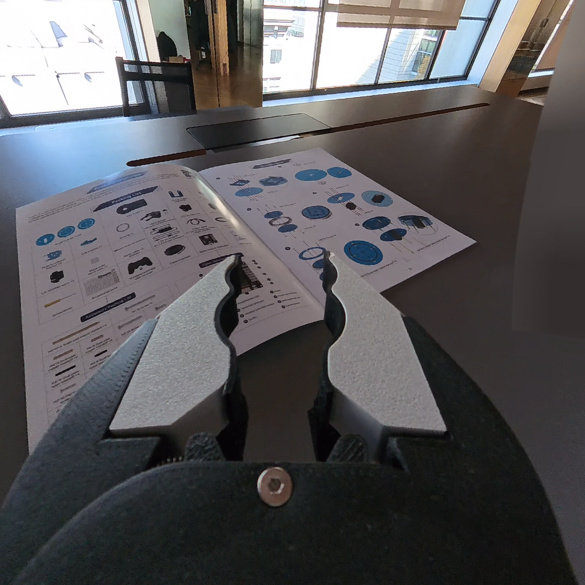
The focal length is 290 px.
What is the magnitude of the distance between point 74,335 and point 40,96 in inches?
139.18

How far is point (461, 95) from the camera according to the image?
2.640 ft

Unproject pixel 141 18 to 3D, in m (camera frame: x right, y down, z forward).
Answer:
(-1.190, -2.168, 2.182)

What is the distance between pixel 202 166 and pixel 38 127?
3.23 m

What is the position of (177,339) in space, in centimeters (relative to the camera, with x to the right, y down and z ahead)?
(-3.4, 1.3, 8.5)

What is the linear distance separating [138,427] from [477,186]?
20.00 inches

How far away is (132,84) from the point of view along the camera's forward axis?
6.645 feet

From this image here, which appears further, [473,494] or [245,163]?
[245,163]

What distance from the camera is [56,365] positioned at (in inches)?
7.38

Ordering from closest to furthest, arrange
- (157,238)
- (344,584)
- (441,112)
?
(344,584) → (157,238) → (441,112)

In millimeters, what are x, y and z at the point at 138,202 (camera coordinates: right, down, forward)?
(-161, -96, 296)

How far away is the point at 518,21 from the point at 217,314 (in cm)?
708.2

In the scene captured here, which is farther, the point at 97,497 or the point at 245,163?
the point at 245,163

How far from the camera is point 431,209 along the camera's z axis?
373mm

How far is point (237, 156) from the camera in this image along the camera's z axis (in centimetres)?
42.9

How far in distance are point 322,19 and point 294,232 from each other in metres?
4.38

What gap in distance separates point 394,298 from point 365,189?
19.7 cm

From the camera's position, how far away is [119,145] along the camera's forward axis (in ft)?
1.39

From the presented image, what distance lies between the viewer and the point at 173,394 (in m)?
0.07

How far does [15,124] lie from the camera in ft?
7.93

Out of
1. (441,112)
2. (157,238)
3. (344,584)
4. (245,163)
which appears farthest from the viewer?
(441,112)

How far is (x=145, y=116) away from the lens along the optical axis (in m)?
1.65
